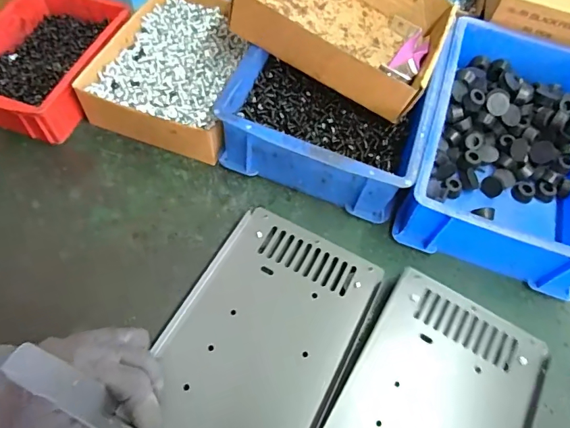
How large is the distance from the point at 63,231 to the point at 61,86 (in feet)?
0.501

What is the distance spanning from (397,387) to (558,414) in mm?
158

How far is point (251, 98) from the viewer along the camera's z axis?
0.469 meters

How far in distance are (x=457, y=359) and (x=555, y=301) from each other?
5.45 inches

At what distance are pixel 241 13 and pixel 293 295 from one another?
0.284 meters

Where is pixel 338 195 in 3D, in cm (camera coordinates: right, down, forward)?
(5.7, -2.0, 45.5)

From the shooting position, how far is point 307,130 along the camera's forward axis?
47.5 cm

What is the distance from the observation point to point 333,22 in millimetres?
519

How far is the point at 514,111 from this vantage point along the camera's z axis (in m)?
0.501

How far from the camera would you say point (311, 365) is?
368 millimetres

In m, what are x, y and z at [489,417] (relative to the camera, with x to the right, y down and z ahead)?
(0.176, 0.176, 0.357)

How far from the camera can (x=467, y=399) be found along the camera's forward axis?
365 mm

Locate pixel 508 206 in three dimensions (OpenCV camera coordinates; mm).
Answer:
(260, -8, 488)

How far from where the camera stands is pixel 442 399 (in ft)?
1.196

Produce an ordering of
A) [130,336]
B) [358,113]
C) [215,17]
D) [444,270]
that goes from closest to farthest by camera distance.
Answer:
1. [130,336]
2. [444,270]
3. [358,113]
4. [215,17]

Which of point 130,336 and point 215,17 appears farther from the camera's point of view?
point 215,17

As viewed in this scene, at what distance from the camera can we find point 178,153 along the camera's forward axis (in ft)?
1.603

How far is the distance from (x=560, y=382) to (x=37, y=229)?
1.759 ft

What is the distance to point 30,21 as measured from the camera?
1.791 ft

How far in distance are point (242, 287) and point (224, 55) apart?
30.2cm

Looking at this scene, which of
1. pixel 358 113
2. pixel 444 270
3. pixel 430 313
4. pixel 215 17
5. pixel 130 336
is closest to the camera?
pixel 130 336

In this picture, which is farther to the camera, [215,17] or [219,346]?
[215,17]

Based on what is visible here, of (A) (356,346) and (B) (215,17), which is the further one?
(B) (215,17)
